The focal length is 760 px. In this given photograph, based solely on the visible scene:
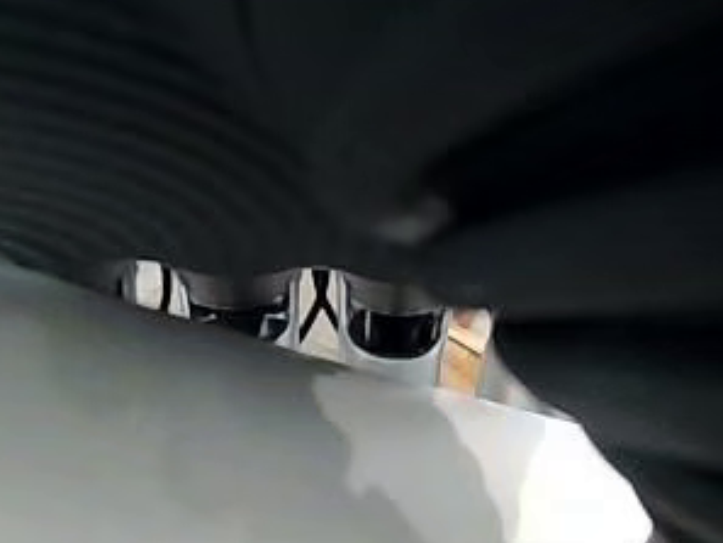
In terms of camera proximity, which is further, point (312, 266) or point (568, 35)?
point (312, 266)

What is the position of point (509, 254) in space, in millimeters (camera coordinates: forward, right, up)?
(67, 13, 1)

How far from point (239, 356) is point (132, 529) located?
0.067 ft

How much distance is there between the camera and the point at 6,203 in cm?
8.3

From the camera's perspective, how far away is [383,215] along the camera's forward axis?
76mm

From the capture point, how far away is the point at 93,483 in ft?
0.209

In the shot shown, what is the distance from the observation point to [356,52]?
0.207 feet

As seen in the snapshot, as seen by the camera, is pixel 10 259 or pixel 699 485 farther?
pixel 10 259

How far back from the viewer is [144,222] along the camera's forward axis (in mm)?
86

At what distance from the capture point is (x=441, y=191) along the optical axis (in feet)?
0.229

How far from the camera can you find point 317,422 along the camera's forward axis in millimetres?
82

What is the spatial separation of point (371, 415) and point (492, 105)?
41 millimetres

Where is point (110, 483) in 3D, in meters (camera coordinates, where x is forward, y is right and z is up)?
(0.065, -0.022, -0.018)

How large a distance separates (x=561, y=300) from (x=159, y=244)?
0.154ft

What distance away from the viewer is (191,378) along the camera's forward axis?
72 mm

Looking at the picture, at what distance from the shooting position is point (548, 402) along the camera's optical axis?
0.075m

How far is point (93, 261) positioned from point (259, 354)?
2.7 cm

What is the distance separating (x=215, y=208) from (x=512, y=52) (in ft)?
0.122

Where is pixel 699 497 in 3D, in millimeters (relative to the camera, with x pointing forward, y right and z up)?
(64, 30, -20)

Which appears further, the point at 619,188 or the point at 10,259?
the point at 10,259
